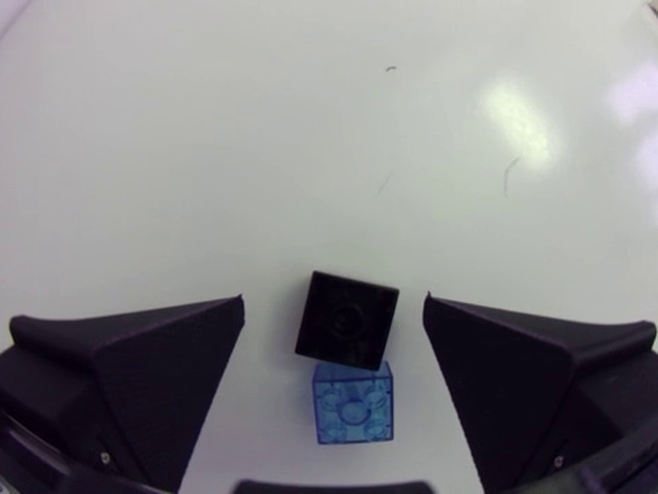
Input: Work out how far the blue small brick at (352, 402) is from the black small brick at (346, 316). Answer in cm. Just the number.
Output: 3.7
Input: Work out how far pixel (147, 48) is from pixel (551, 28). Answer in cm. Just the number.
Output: 27.3
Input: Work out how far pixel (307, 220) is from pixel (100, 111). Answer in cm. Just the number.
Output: 15.4
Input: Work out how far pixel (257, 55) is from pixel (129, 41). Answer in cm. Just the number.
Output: 10.8
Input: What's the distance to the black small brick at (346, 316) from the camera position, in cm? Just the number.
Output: 10.7
